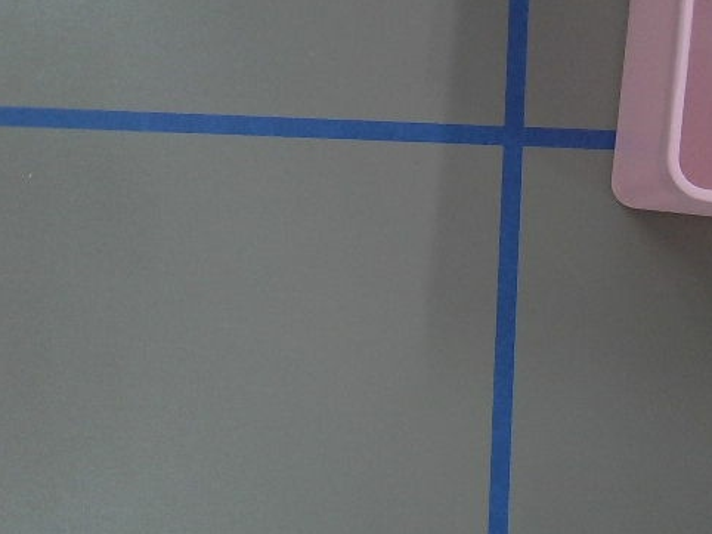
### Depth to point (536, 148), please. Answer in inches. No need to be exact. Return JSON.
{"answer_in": 14}

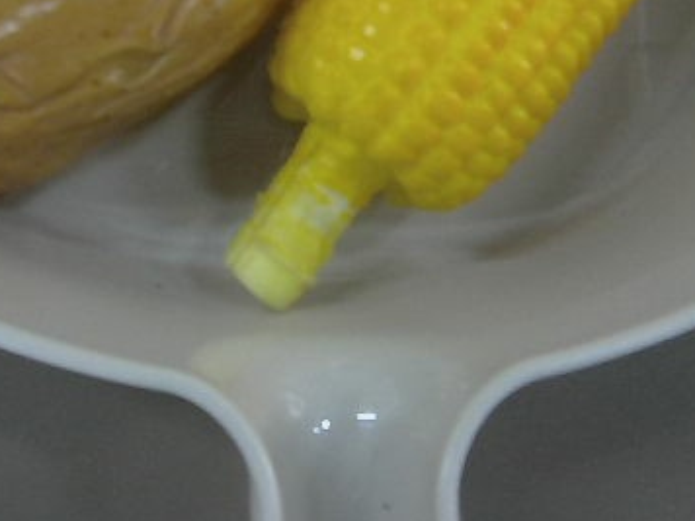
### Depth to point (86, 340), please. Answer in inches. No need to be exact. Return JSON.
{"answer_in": 5}

